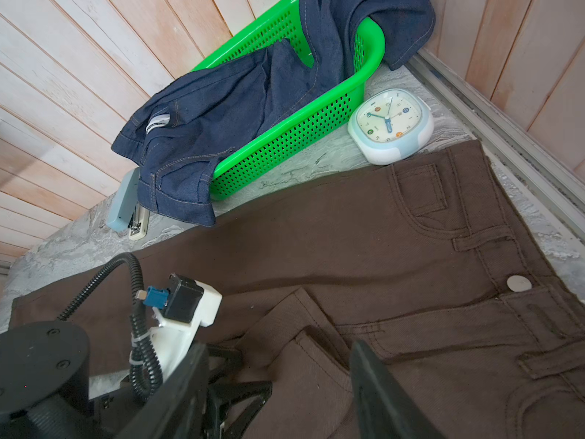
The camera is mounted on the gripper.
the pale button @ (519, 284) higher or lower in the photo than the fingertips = higher
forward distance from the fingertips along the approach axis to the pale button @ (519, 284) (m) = 0.11
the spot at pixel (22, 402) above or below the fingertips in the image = below
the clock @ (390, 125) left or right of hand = right
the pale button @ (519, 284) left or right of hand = right
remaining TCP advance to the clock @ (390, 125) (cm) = 29
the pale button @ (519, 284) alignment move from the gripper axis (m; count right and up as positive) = 0.23, -0.07
